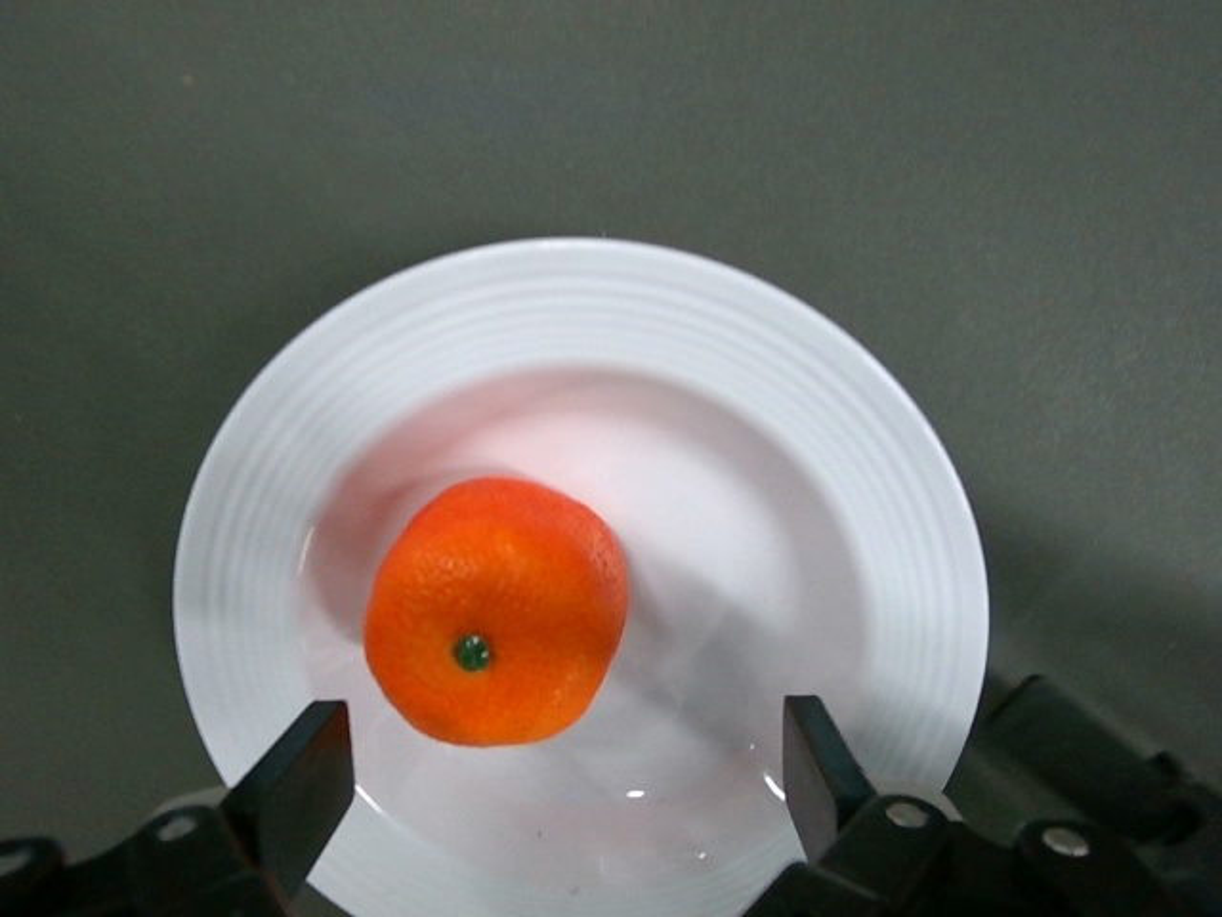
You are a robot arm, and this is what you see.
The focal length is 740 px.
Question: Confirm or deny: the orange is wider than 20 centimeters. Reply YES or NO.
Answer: NO

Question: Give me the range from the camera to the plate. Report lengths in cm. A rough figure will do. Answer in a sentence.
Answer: From the lens, the plate is about 20 centimeters away.

